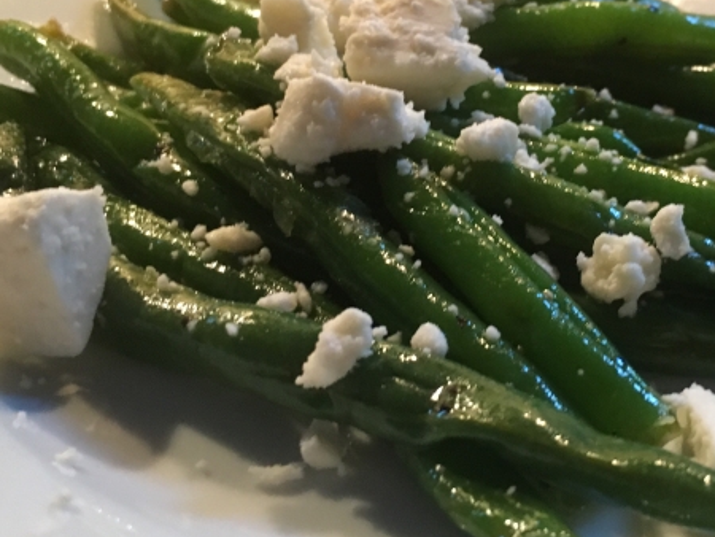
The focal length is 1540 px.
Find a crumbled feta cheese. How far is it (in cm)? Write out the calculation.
Pixel: (340, 119)
Edge pixels: (272, 126), (423, 115)
Apparent size = √((423 - 272)² + (126 - 115)²) = 151 px
Actual size ≈ 1.9 cm
Distance = focal length × actual size / apparent size = 1540 × 1.9 / 151 = 19.4 cm
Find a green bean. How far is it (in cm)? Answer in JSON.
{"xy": [471, 415], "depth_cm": 16.8}
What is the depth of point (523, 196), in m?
0.20
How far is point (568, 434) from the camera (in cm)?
16.7
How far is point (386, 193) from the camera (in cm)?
19.3
